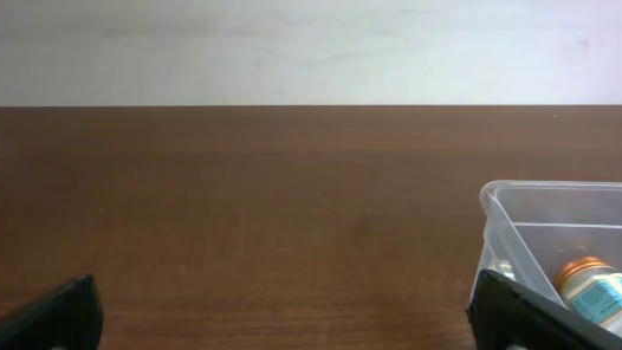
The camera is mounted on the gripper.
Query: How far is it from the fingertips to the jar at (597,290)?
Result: The jar at (597,290) is 260mm away.
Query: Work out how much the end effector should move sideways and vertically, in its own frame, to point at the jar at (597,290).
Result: The gripper should go 202mm right and 116mm down.
